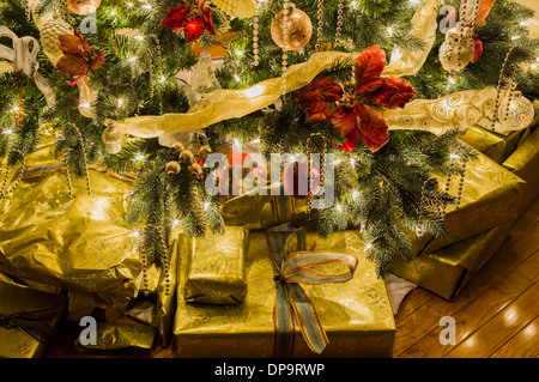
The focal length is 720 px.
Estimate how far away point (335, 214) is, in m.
1.44
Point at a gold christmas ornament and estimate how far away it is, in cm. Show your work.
Location: (456, 49)
Endpoints: (450, 72), (464, 26)
Size in pixels = √((464 − 450)² + (72 − 26)²) = 48 px
True size ≈ 8.3 cm
Distance from the camera = focal length × true size ÷ size in pixels = 720 × 8.3 ÷ 48 = 124.5 cm
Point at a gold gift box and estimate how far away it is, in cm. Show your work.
Location: (255, 322)
Endpoints: (176, 325), (387, 301)
Size in pixels = √((387 − 176)² + (325 − 301)²) = 212 px
True size ≈ 44.1 cm
Distance from the camera = focal length × true size ÷ size in pixels = 720 × 44.1 ÷ 212 = 149.8 cm
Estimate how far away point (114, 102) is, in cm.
125.9
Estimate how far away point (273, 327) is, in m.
1.47
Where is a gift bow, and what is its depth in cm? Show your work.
Location: (296, 292)
Endpoints: (290, 355), (303, 230)
Size in pixels = √((303 − 290)² + (355 − 230)²) = 126 px
True size ≈ 26.6 cm
Distance from the camera = focal length × true size ÷ size in pixels = 720 × 26.6 ÷ 126 = 152.0 cm
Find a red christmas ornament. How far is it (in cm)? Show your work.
Location: (359, 102)
Endpoints: (307, 119), (407, 84)
Size in pixels = √((407 − 307)² + (119 − 84)²) = 106 px
True size ≈ 18.2 cm
Distance from the camera = focal length × true size ÷ size in pixels = 720 × 18.2 ÷ 106 = 123.6 cm
